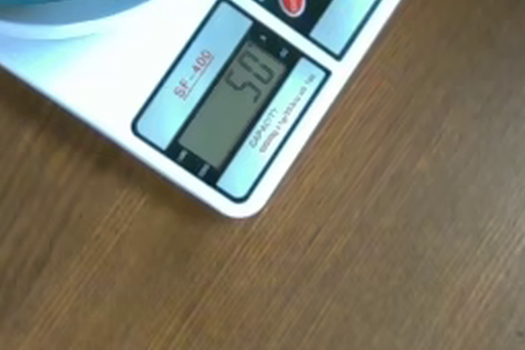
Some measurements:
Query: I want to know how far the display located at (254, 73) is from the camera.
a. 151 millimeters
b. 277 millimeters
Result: b
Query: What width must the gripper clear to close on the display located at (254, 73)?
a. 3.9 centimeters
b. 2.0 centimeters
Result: b
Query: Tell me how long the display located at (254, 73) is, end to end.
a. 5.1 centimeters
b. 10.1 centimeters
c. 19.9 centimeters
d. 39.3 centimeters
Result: a
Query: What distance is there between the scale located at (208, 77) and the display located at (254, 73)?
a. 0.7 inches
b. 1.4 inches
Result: a
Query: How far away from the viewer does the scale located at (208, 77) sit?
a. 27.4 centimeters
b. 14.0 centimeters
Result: a
